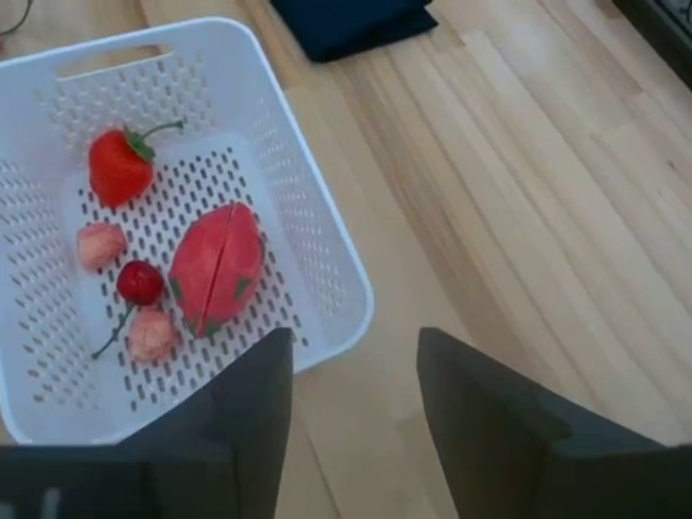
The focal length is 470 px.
[request] How far left or right, up or down, and forward or back must the fingertips move to reach the small red stemmed pepper at x=121, y=156? Roughly is fine. Reply in plain English.
[reply] 12 cm to the left, 2 cm up and 18 cm forward.
